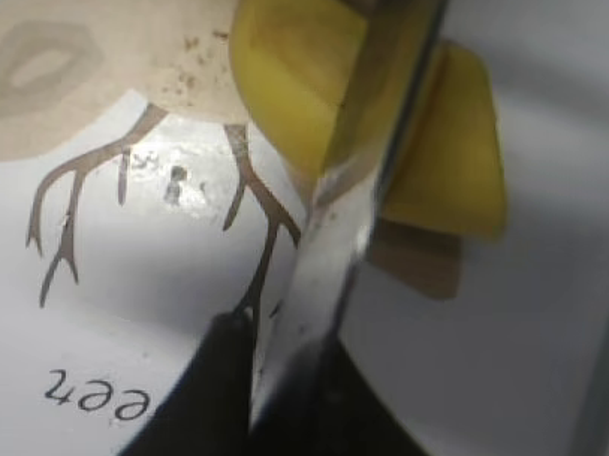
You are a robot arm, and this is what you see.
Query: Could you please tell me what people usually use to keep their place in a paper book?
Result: A bookmark
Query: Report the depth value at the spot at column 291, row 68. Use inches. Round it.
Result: around 5 inches
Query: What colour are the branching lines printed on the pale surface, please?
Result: Brown
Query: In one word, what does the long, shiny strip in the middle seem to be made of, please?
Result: Metal
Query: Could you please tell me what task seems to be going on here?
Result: Handling a yellow object
